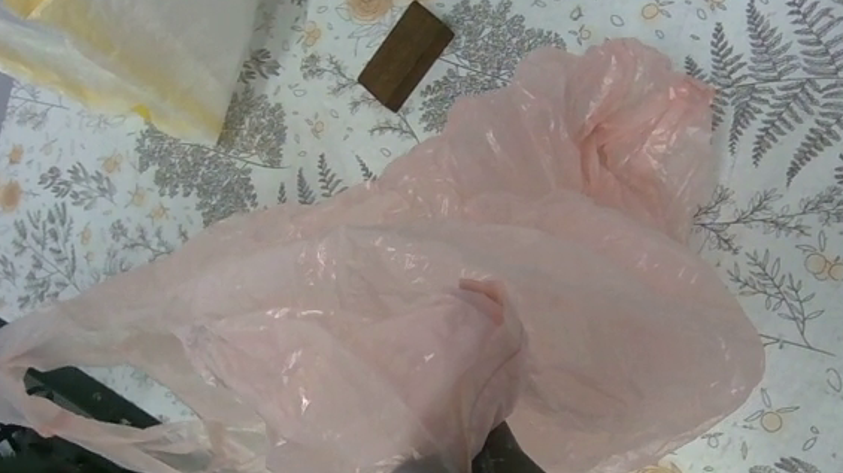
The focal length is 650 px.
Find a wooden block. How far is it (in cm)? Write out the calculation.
Pixel: (418, 39)
Edges: (375, 96), (435, 16)
Size in the image = sqrt((435 - 375)^2 + (96 - 16)^2) = 100 px
True size ≈ 5.9 cm
Depth = focal length * true size / size in the image = 650 * 5.9 / 100 = 38.4 cm
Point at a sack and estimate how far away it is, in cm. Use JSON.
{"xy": [127, 36], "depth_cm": 33.8}
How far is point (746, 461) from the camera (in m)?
0.31
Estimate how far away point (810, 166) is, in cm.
30.3
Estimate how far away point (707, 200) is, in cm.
32.2
